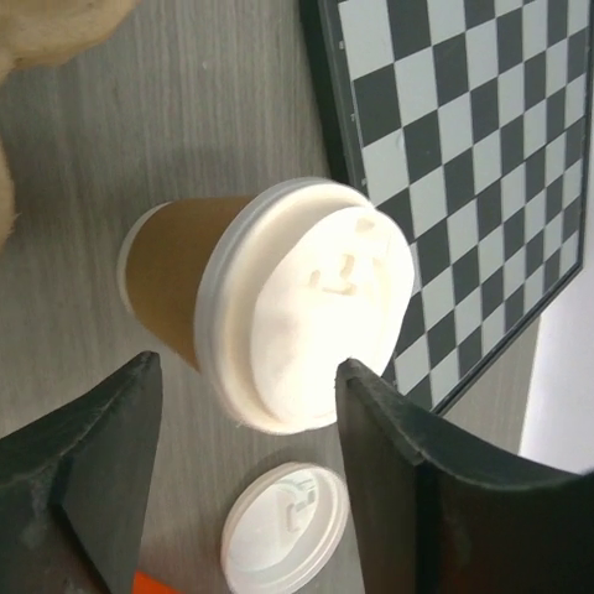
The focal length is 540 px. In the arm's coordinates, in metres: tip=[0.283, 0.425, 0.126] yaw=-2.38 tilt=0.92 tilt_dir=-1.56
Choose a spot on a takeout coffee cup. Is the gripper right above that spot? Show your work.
Takeout coffee cup: pixel (286, 303)
Going straight down, the gripper lands at: (210, 352)
Offset right in the image: about 0.022 m
Offset up in the image: about 0.014 m
Image right, in the arm's axes = (cos(yaw), sin(yaw)) = (cos(-2.38), sin(-2.38)) = (-0.724, -0.690)
Image up, in the arm's axes = (-sin(yaw), cos(yaw)) = (0.690, -0.724)
Move = offset right * image right + offset up * image up = 0.022 * (-0.724, -0.690) + 0.014 * (0.690, -0.724) = (-0.006, -0.025) m
New position = tip + move = (0.283, 0.425) + (-0.006, -0.025) = (0.277, 0.400) m
Distance to move = sqrt((-0.006)^2 + (-0.025)^2) = 0.026 m
Lined up (within 0.02 m)? 0.026 >= 0.02, so no
